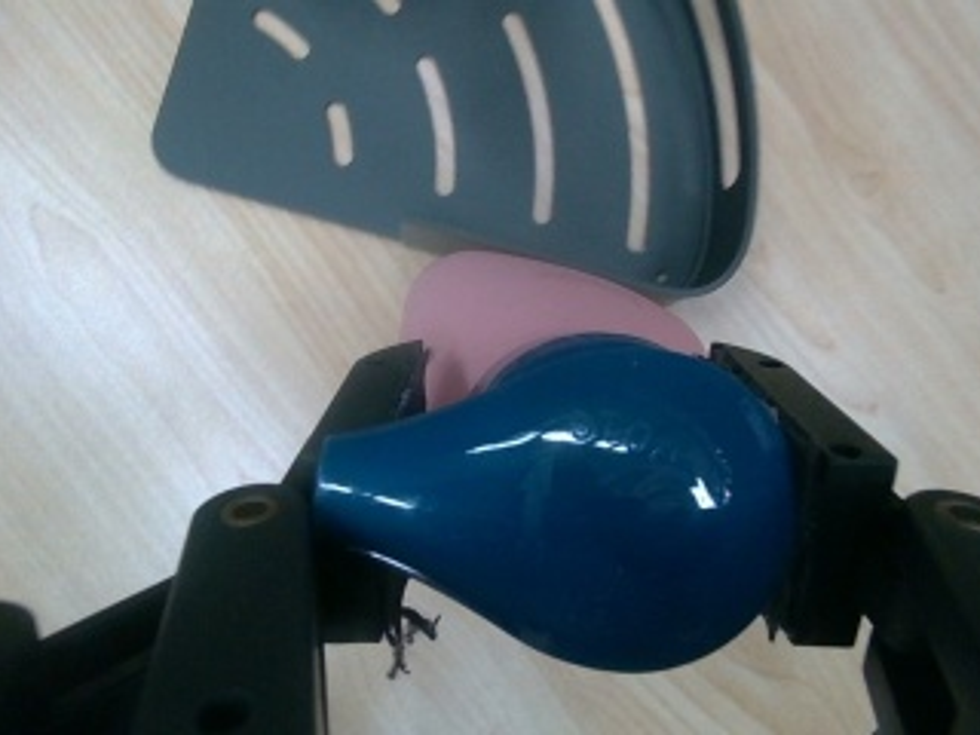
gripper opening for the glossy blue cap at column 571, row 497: 37 mm
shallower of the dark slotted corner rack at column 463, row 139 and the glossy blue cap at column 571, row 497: the glossy blue cap
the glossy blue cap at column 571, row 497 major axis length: 53 mm
